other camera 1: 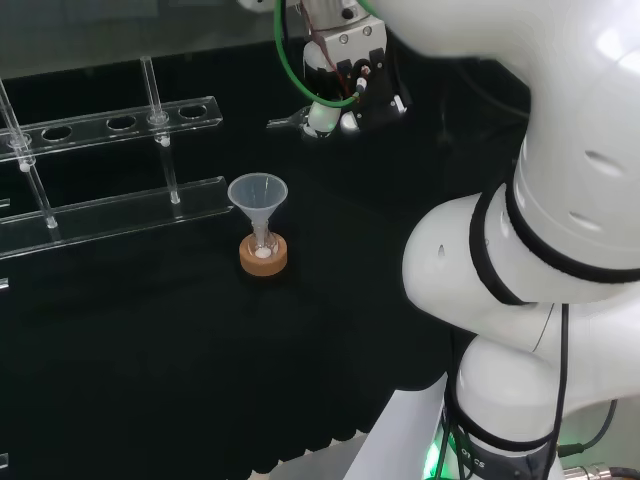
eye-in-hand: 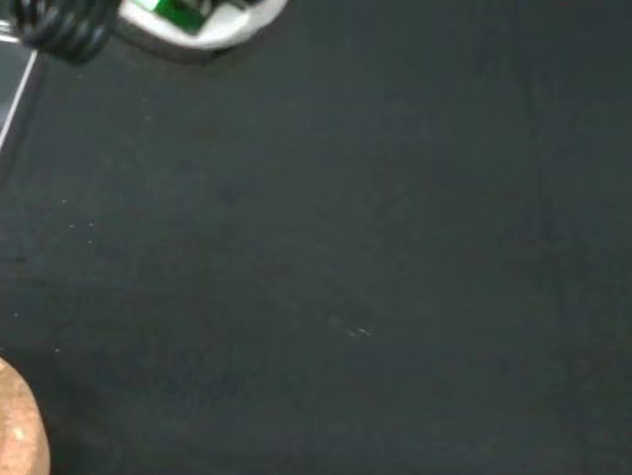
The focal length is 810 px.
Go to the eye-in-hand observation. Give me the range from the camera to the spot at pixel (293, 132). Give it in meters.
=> 0.442 m.
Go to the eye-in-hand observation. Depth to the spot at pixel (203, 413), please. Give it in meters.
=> 0.344 m.
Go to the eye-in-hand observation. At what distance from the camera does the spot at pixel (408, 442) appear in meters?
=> 0.346 m.
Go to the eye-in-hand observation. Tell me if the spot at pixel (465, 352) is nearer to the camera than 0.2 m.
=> No.
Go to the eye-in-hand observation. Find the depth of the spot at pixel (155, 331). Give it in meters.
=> 0.362 m.
